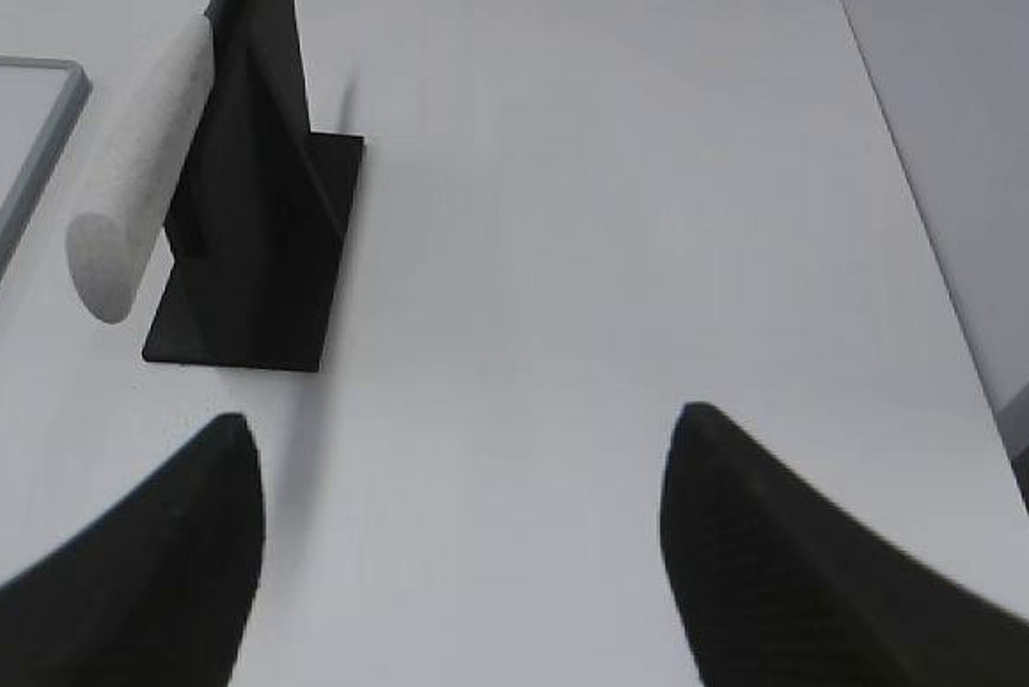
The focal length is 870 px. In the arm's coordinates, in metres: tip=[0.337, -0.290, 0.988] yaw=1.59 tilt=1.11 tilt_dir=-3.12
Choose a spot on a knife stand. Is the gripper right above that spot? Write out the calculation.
Knife stand: at (263, 208)
Spot straight below the gripper: below the image
Offset right in the image ≈ -0.089 m
Offset up in the image ≈ 0.225 m
Image right, in the arm's axes = (cos(yaw), sin(yaw)) = (cos(1.59), sin(1.59)) = (-0.019, 1.000)
Image up, in the arm's axes = (-sin(yaw), cos(yaw)) = (-1.000, -0.019)
Move = offset right × image right + offset up × image up = -0.089 × (-0.019, 1.000) + 0.225 × (-1.000, -0.019) = (-0.223, -0.093) m
Target = tip + move = (0.337, -0.290) + (-0.223, -0.093) = (0.114, -0.383) m
Length of the move = √((-0.223)² + (-0.093)²) = 0.242 m
Lined up (within 0.02 m)? 0.242 ≥ 0.02, so no
